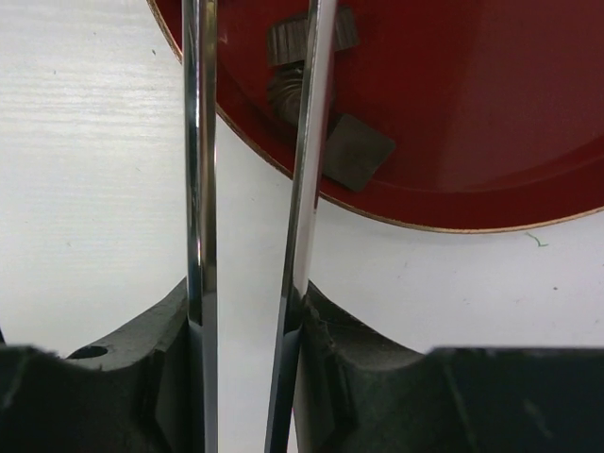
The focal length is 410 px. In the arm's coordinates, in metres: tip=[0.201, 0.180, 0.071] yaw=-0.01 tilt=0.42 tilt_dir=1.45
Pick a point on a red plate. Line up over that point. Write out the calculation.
Red plate: at (500, 84)
Where the gripper would land: (241, 203)
Offset right in the image ≈ 0.115 m
Offset up in the image ≈ 0.058 m
Image right, in the arm's axes = (cos(yaw), sin(yaw)) = (cos(-0.01), sin(-0.01)) = (1.000, -0.010)
Image up, in the arm's axes = (-sin(yaw), cos(yaw)) = (0.010, 1.000)
Move = offset right · image right + offset up · image up = 0.115 · (1.000, -0.010) + 0.058 · (0.010, 1.000) = (0.116, 0.057) m
New position = tip + move = (0.201, 0.180) + (0.116, 0.057) = (0.317, 0.237) m
Distance to move = √(0.116² + 0.057²) = 0.129 m
Lined up already (within 0.02 m)? 0.129 ≥ 0.02, so no
